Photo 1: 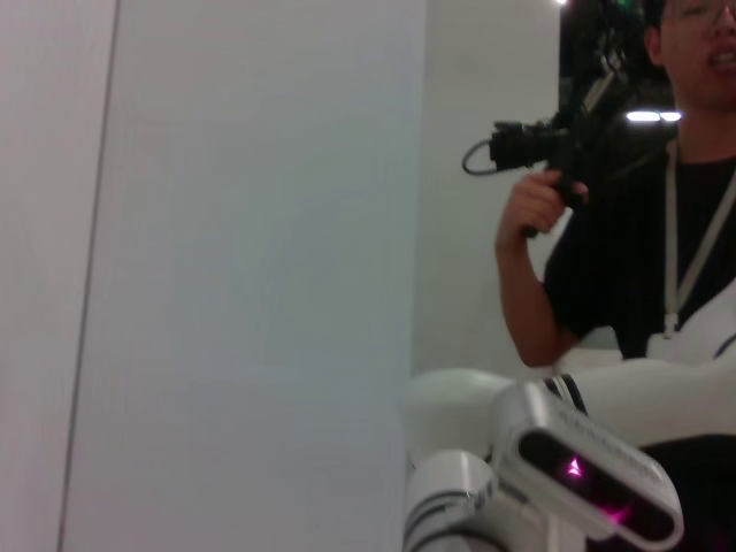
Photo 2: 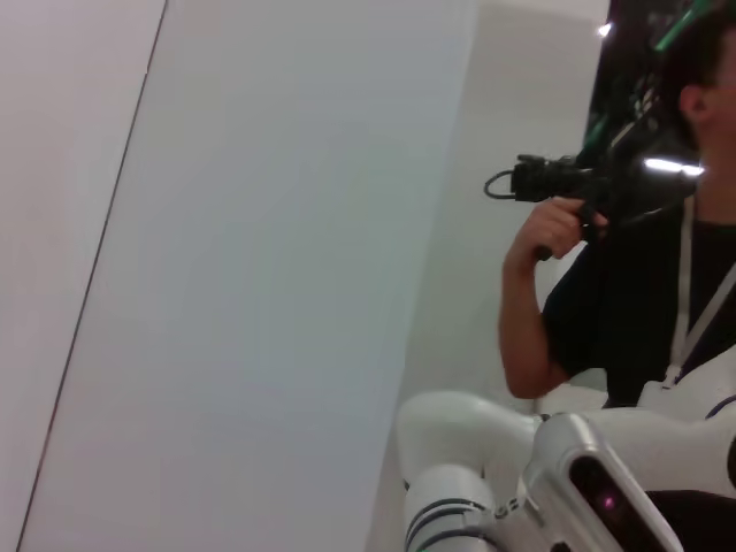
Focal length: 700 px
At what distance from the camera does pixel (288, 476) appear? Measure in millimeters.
That's 791 mm.
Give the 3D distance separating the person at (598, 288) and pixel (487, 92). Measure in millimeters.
Approximately 423 mm.
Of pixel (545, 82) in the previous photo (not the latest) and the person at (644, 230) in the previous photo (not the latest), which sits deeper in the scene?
Farther: pixel (545, 82) in the previous photo (not the latest)
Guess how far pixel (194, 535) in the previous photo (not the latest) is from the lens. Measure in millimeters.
761 mm.
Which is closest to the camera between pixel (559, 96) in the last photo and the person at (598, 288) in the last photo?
Looks like the person at (598, 288) in the last photo.
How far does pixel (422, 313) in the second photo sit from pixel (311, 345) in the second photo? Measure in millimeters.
About 307 mm.
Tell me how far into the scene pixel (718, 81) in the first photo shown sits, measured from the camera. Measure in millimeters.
About 801 mm from the camera.
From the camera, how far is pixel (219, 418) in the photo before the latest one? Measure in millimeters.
I'd estimate 780 mm.
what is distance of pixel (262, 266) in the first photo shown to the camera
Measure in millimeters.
Roughly 809 mm from the viewpoint.
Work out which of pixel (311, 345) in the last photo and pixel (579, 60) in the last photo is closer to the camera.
Pixel (311, 345) in the last photo is closest.
